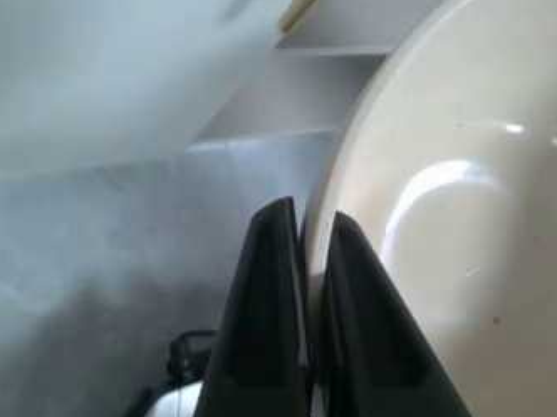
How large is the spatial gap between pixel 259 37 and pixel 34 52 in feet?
0.535

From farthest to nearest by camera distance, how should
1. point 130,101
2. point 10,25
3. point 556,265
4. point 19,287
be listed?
point 19,287, point 130,101, point 10,25, point 556,265

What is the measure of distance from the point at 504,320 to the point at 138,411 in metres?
0.554

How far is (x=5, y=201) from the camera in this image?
76.7 cm

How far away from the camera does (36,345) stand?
2.497 ft

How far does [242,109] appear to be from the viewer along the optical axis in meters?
0.884

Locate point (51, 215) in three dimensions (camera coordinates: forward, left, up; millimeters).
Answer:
(790, 334, -11)

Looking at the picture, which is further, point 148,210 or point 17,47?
point 148,210

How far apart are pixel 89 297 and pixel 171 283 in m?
0.126

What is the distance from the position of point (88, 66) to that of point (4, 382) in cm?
54.0

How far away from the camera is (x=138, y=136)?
0.614 metres

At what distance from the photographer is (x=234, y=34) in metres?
0.414

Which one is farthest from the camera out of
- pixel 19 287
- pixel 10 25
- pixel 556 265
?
pixel 19 287

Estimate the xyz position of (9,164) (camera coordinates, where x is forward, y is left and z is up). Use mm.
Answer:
(621, 310, 49)

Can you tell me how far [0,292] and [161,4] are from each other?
568 mm

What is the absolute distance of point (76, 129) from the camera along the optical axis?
548 millimetres

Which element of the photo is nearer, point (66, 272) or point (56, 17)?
point (56, 17)

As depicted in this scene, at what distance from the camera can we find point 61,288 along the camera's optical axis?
2.574ft

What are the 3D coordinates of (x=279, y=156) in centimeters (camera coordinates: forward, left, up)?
(95.8, 0.0, 8.8)

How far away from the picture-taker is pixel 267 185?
3.088ft

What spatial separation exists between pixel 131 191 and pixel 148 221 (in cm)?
5.3

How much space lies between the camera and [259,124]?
0.895 metres
